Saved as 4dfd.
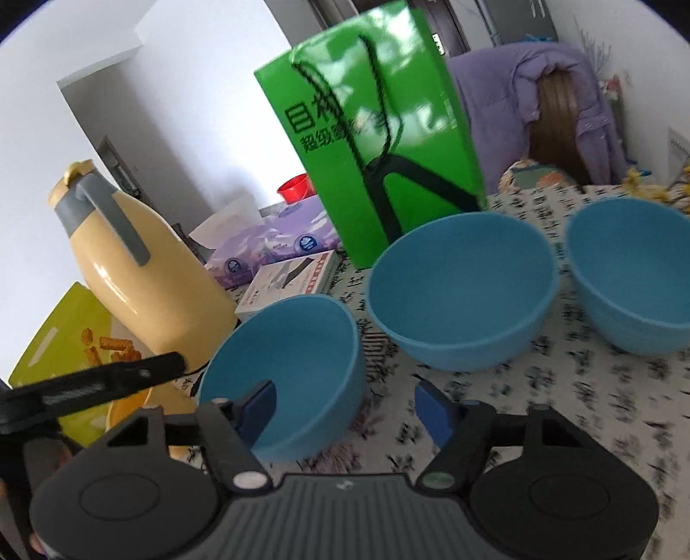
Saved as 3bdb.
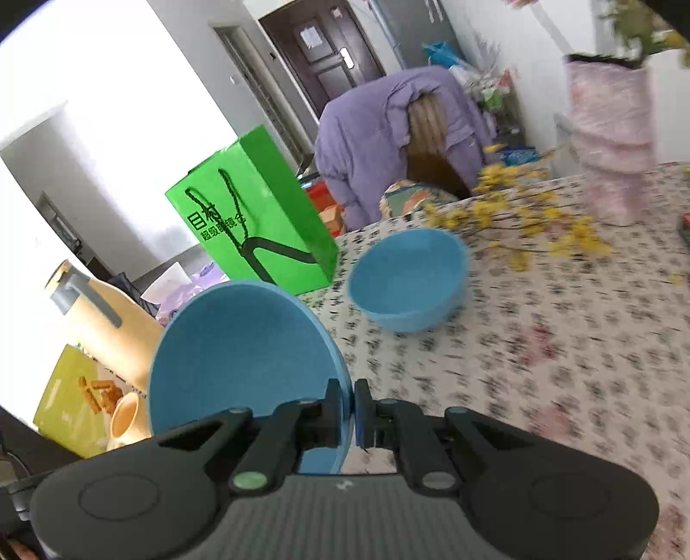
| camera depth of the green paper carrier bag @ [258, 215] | 44 cm |
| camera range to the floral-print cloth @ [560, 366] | 27 cm |
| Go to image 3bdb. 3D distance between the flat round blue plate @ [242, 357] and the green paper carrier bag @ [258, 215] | 30 cm |
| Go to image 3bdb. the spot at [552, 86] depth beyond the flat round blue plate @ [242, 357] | 67 cm |
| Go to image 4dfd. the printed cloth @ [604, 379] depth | 17 cm |
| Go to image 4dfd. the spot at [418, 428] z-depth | 22 cm |
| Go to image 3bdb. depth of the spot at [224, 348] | 19 cm |
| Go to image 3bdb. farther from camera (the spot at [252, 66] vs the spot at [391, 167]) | the spot at [252, 66] |
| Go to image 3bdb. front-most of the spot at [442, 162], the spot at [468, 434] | the spot at [468, 434] |
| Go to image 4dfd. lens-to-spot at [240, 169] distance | 281 cm |
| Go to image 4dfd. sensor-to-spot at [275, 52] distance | 183 cm |
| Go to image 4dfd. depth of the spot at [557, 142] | 63 cm |
